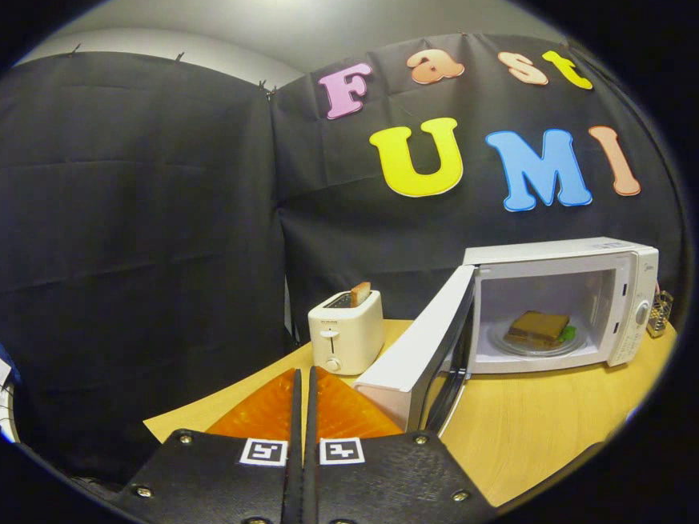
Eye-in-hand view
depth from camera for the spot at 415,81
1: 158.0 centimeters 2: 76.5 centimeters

2

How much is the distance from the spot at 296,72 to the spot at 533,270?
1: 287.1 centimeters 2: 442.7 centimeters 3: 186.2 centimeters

1

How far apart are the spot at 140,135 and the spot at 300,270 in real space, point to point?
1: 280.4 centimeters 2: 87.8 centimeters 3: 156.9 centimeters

2

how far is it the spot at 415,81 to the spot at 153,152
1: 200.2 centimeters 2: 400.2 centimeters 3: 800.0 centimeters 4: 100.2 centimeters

4

